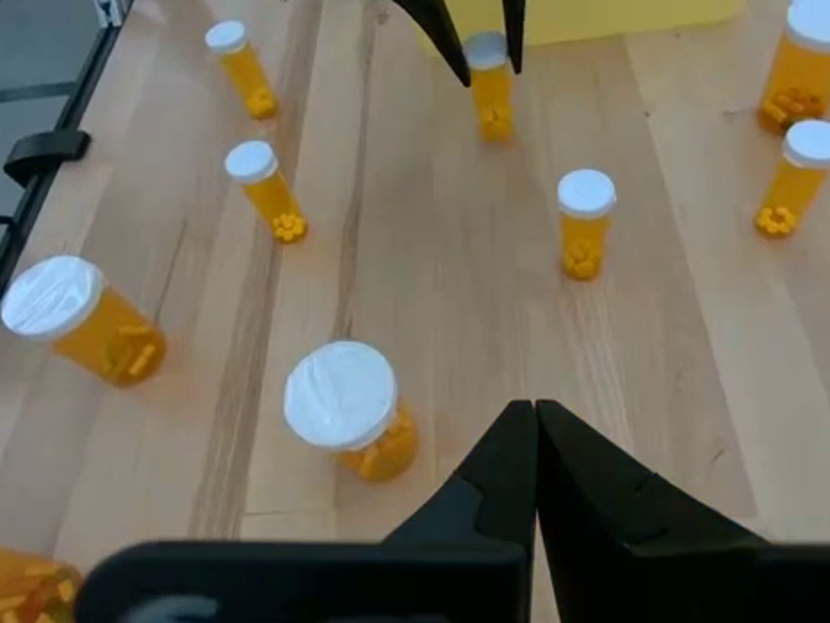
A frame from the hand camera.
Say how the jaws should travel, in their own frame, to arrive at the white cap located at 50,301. left: 21.0 cm, then down: 3.0 cm, then forward: 15.8 cm
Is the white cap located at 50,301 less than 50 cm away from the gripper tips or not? yes
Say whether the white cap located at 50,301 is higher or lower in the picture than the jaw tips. higher
